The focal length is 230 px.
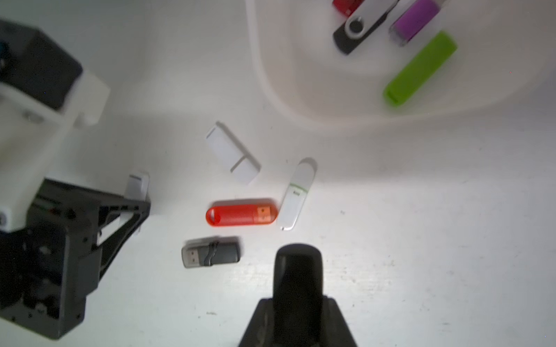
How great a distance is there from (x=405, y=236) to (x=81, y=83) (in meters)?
0.246

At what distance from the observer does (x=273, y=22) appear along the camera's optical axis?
0.197 m

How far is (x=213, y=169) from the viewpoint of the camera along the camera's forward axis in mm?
213

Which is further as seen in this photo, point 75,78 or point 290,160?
point 290,160

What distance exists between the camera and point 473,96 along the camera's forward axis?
17.4 cm

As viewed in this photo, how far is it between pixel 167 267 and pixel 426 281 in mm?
231

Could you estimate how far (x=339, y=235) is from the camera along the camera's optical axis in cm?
19.7

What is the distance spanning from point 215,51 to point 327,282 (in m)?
0.211

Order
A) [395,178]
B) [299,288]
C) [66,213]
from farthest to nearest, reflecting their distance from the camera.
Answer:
[395,178]
[66,213]
[299,288]

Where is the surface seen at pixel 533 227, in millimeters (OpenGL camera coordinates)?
(198, -39, -171)

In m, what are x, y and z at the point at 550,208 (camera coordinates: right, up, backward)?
(0.209, -0.025, -0.168)

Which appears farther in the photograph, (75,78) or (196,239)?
(196,239)

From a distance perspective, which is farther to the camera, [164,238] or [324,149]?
[164,238]

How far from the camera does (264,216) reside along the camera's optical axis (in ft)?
0.656

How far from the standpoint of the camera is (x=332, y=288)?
20.1 centimetres

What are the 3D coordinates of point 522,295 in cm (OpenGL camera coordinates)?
(19.5, -9.1, -17.5)

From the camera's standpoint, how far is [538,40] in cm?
16.4

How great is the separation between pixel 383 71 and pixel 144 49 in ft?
0.679

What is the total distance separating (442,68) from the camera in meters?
0.177

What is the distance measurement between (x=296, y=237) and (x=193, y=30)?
0.623 feet

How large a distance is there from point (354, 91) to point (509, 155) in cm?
12.6

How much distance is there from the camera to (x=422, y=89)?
0.180 metres

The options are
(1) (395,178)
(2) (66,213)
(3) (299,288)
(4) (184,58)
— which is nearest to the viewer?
(3) (299,288)
